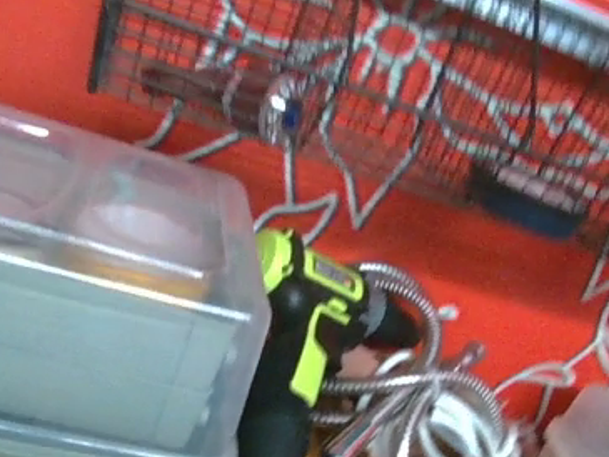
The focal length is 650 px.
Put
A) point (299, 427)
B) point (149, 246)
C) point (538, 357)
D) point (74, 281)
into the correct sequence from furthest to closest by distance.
point (538, 357) > point (299, 427) > point (149, 246) > point (74, 281)

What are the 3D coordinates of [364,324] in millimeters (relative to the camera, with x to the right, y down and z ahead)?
(48, 78, 530)

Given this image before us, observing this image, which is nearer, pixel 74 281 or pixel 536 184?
pixel 74 281

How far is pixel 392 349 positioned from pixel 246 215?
188 mm

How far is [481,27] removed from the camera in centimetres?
51.2

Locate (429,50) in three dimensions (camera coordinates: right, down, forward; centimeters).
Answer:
(9.3, -13.4, 51.9)

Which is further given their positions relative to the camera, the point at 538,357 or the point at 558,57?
the point at 538,357

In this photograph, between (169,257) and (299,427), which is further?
(299,427)

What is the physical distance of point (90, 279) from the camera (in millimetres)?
296

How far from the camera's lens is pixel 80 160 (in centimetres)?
38.7

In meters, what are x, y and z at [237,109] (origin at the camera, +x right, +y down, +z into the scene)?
(-0.038, -0.066, 0.367)

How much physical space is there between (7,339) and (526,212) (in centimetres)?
31.1

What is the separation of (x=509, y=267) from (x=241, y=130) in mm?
337

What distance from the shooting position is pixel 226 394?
33.2 cm

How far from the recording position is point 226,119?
37.1 cm

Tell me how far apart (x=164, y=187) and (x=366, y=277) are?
0.212 meters

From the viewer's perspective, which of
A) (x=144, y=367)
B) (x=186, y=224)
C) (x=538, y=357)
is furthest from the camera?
(x=538, y=357)

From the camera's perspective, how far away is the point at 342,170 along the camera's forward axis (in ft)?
1.797

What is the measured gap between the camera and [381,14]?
502mm

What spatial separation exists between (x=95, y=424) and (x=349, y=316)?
24.1 cm

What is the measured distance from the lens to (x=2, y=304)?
0.950 feet

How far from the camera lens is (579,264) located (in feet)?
2.027

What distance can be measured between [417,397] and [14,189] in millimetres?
311
